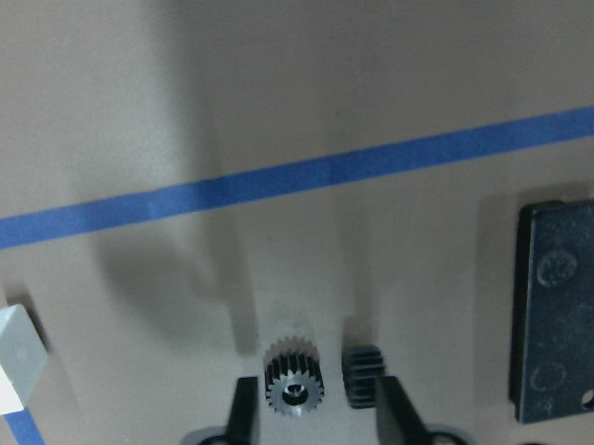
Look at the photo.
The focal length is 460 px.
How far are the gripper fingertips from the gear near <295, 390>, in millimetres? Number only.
11
